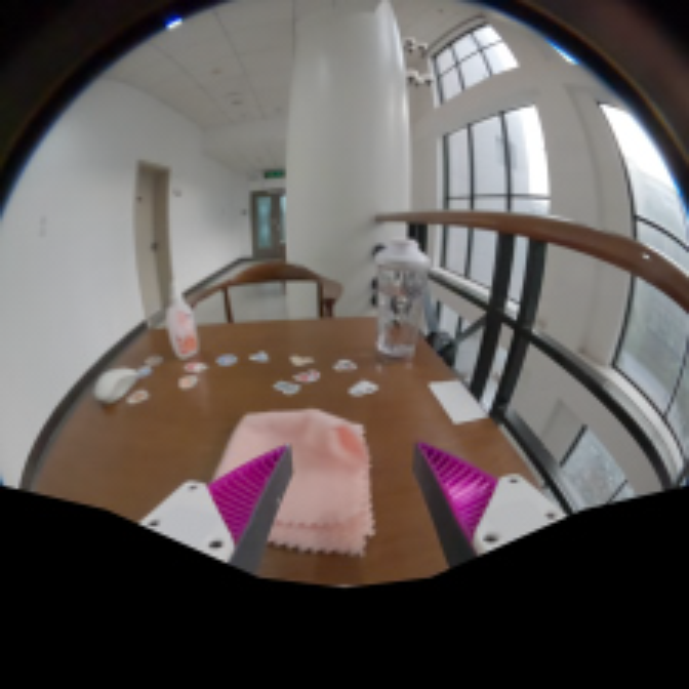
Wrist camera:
Tell me which of the towel and the bottle near (404, 269) sits nearer to the lens. towel
Set the gripper width for the bottle near (404, 269): how wide is it? Measure in m. Leave out the unit. 0.065
